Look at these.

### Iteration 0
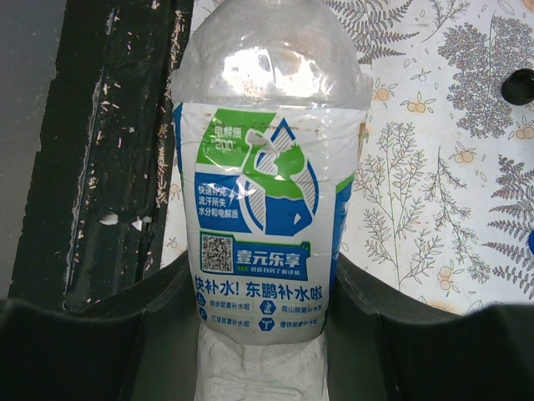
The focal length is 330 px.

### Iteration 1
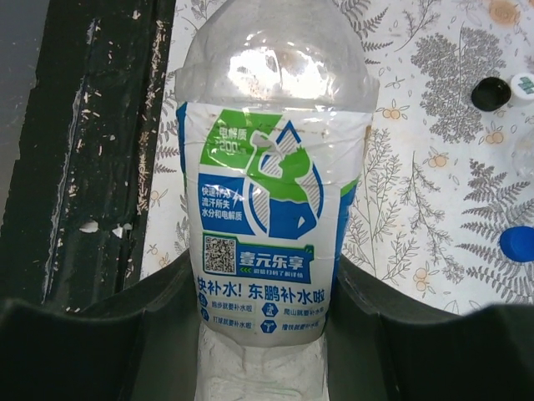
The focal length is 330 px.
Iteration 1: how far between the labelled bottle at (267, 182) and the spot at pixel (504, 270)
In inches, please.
As the crow flies, the labelled bottle at (267, 182) to the spot at pixel (504, 270) is 11.1 inches.
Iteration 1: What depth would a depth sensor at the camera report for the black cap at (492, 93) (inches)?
The black cap at (492, 93) is at a depth of 12.0 inches.
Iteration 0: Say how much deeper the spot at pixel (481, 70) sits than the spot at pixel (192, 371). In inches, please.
Depth-wise, the spot at pixel (481, 70) exceeds the spot at pixel (192, 371) by 8.1 inches.
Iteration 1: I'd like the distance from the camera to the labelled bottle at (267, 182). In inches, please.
The camera sees the labelled bottle at (267, 182) at a depth of 3.5 inches.
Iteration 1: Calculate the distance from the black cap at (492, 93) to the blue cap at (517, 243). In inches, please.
The distance separating the black cap at (492, 93) and the blue cap at (517, 243) is roughly 5.6 inches.
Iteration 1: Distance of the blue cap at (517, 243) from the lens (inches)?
The range from the camera to the blue cap at (517, 243) is 10.7 inches.
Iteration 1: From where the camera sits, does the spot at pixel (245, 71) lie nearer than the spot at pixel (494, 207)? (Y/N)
Y.
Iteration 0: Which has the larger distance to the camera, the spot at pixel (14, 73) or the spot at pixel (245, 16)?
Given the spot at pixel (14, 73) and the spot at pixel (245, 16), the farther one from the lens is the spot at pixel (14, 73).
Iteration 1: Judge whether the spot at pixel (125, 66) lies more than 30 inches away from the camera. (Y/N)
N.
